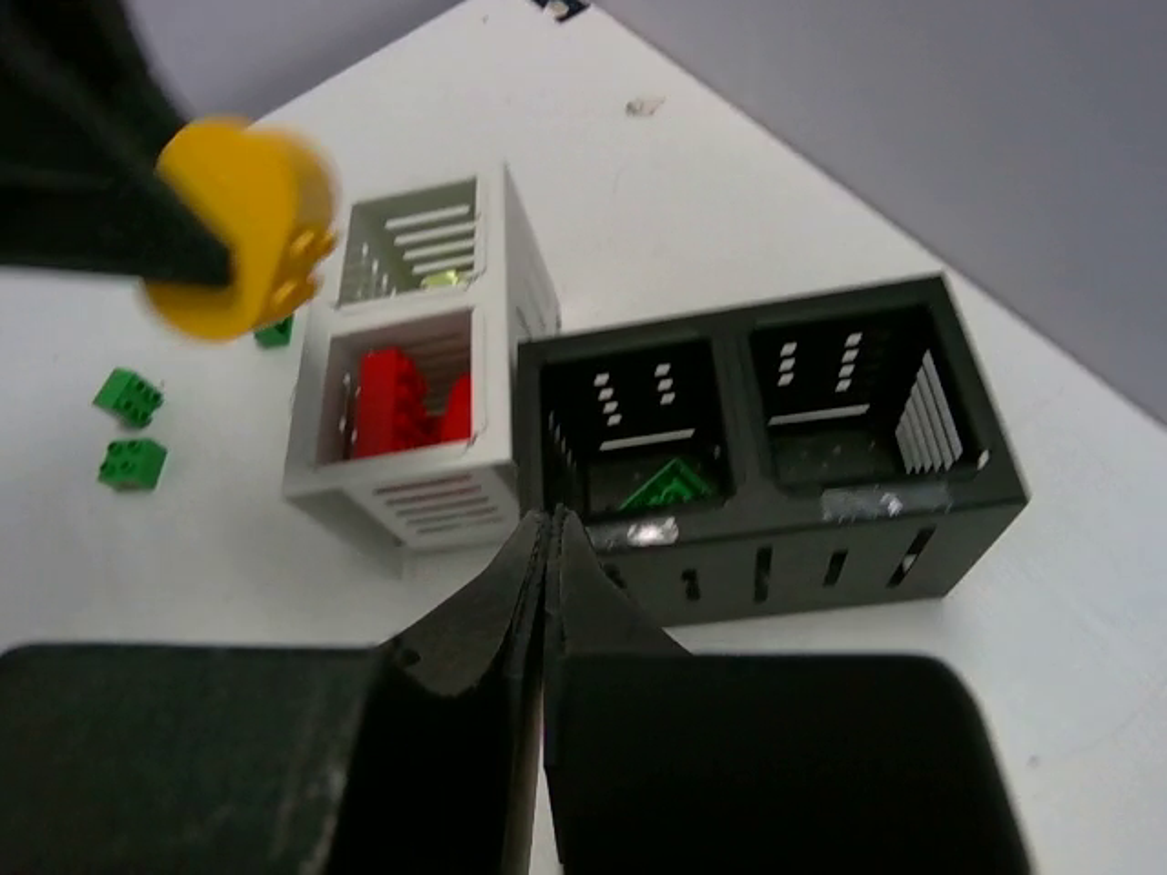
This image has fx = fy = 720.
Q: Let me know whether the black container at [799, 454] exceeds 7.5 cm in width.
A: yes
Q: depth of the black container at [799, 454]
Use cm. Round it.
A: The depth is 40 cm.
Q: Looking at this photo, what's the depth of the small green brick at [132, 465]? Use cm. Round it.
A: Depth: 48 cm.
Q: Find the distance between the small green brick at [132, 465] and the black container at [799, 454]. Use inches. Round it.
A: Looks like 17 in.
